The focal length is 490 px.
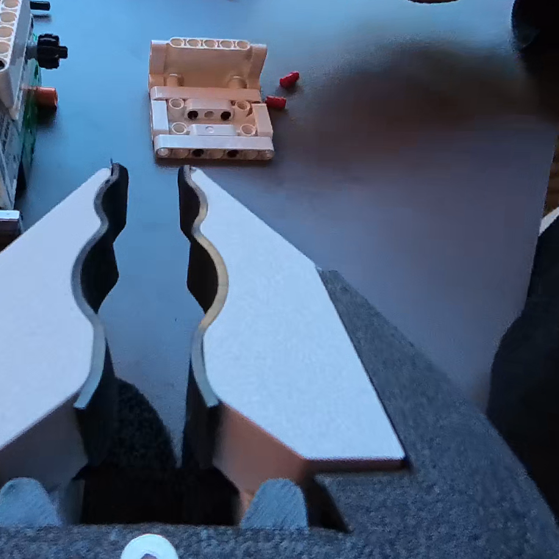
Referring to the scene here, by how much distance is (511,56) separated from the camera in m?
0.32

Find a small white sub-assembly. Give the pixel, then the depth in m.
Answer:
(209, 100), 0.228 m

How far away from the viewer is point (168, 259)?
0.19m

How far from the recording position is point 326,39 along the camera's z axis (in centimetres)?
28.7

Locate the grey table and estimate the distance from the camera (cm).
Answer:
(364,211), 23.3 cm

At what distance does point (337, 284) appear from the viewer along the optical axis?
0.327 ft

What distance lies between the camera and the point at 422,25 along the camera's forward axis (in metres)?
0.32

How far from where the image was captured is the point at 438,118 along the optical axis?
278 mm
